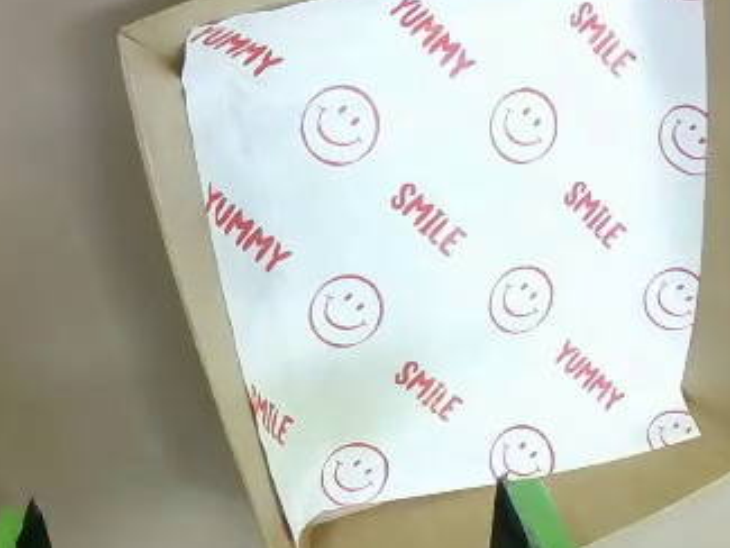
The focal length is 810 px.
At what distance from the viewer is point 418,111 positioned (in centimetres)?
17.8

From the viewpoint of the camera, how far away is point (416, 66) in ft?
0.572

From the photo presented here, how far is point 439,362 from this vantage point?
0.651 ft

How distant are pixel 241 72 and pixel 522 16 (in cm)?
6.5

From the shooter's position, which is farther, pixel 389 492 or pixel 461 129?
pixel 389 492

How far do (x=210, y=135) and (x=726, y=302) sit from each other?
0.452ft

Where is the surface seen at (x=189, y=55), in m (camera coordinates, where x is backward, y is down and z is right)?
(-0.157, -0.044, -0.035)

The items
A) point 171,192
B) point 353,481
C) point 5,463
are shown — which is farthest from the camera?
point 353,481

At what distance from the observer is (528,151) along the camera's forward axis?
7.41 inches

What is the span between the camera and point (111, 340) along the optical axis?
0.178 m

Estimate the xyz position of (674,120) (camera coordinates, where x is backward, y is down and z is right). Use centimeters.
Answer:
(-19.3, -3.8, 7.8)

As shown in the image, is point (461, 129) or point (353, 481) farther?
point (353, 481)

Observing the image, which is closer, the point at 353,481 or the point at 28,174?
the point at 28,174

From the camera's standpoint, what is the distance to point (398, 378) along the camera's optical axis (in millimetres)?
197

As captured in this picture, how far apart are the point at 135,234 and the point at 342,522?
9.1 cm

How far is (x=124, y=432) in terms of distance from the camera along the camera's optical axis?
18.5cm

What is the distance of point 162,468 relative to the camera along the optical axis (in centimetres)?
19.0

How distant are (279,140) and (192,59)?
1.03 inches

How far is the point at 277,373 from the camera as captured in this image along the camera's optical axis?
18.8cm

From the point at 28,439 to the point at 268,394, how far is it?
5.9cm

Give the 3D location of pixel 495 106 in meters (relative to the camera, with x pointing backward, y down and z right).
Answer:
(-0.182, -0.038, 0.030)

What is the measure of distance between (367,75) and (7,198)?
3.24 inches

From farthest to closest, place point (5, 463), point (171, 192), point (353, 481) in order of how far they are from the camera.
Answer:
1. point (353, 481)
2. point (5, 463)
3. point (171, 192)
